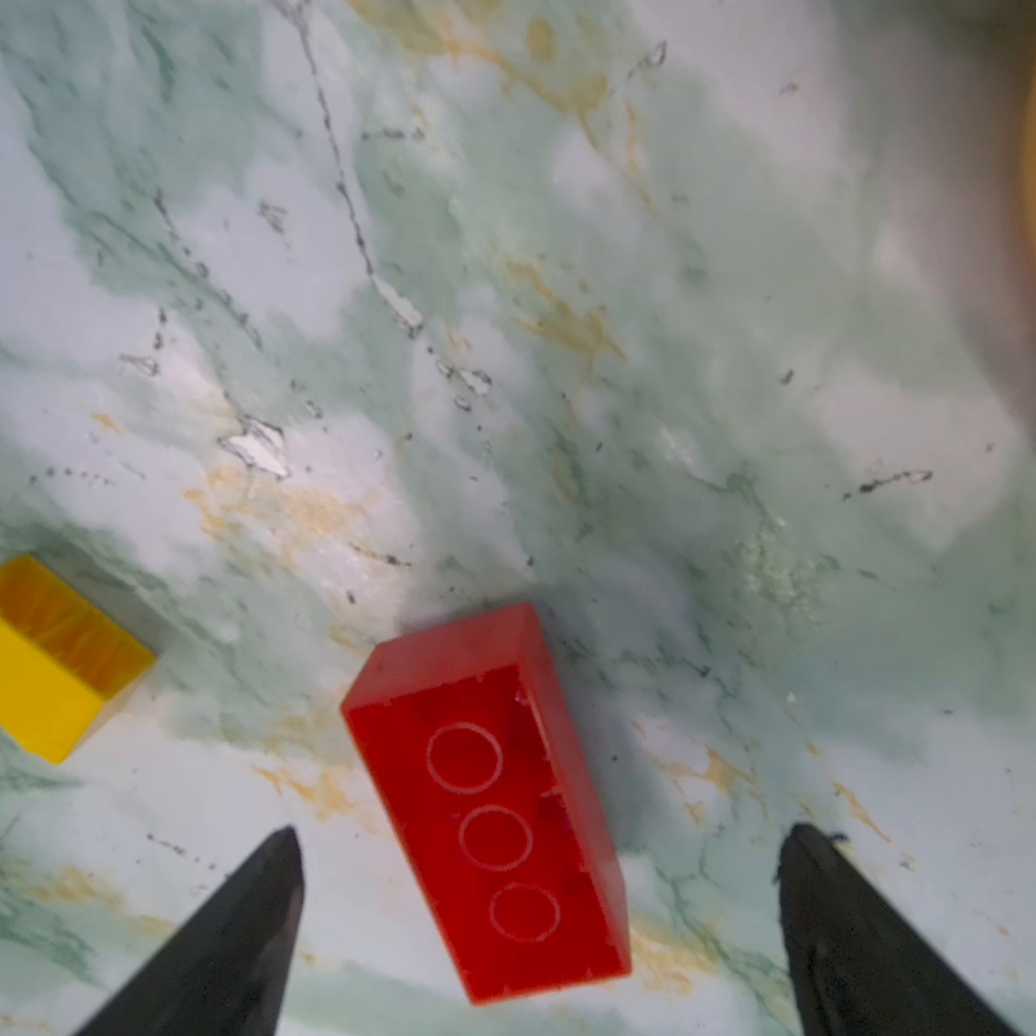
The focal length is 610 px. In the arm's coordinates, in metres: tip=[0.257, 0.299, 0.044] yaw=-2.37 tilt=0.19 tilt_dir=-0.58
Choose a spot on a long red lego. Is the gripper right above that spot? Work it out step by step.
Long red lego: at (456, 711)
Spot straight below the gripper: (531, 809)
Offset right in the image ~ -0.012 m
Offset up in the image ~ 0.018 m
Image right, in the arm's axes = (cos(yaw), sin(yaw)) = (cos(-2.37), sin(-2.37)) = (-0.717, -0.697)
Image up, in the arm's axes = (-sin(yaw), cos(yaw)) = (0.697, -0.717)
Move = offset right * image right + offset up * image up = -0.012 * (-0.717, -0.697) + 0.018 * (0.697, -0.717) = (0.021, -0.005) m
Target = tip + move = (0.257, 0.299) + (0.021, -0.005) = (0.278, 0.294) m
Distance to move = sqrt(0.021**2 + (-0.005)**2) = 0.022 m
Lined up (within 0.02 m)? 0.022 >= 0.02, so no
